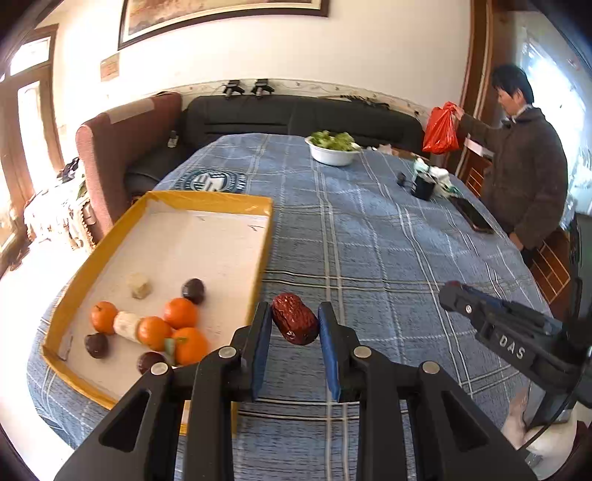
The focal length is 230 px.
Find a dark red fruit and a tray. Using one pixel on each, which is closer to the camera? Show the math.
Dark red fruit: pixel (296, 323), depth ≈ 10.9 cm
Tray: pixel (173, 236), depth ≈ 30.9 cm
Comparison: 10.9 < 30.9
Answer: dark red fruit
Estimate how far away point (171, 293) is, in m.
0.236
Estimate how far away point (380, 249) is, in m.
0.336
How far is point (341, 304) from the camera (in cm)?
25.7
